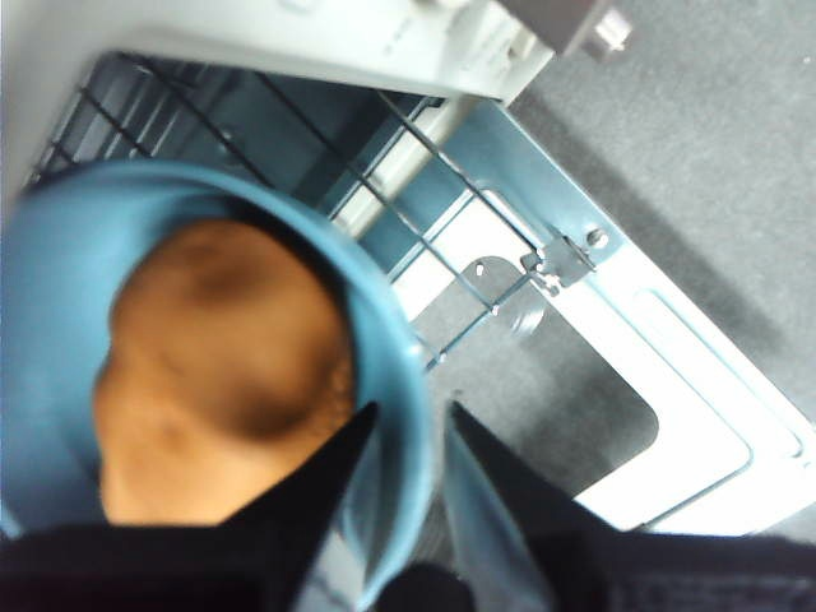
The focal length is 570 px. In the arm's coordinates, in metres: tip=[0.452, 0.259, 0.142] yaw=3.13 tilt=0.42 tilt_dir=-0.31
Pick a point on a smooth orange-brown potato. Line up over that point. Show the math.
Smooth orange-brown potato: at (225, 383)
Where the gripper would land: (417, 415)
Error right in the picture ~ -0.037 m
Error up in the picture ~ 0.010 m
Picture right, in the arm's axes = (cos(yaw), sin(yaw)) = (cos(3.13), sin(3.13)) = (-1.000, 0.012)
Picture up, in the arm's axes = (-sin(yaw), cos(yaw)) = (-0.012, -1.000)
Move = error right * picture right + error up * picture up = -0.037 * (-1.000, 0.012) + 0.010 * (-0.012, -1.000) = (0.037, -0.010) m
Target = tip + move = (0.452, 0.259) + (0.037, -0.010) = (0.489, 0.249) m
Distance to move = sqrt(0.037**2 + (-0.010)**2) = 0.038 m
Lined up before moving (within 0.02 m)? 0.038 >= 0.02, so no
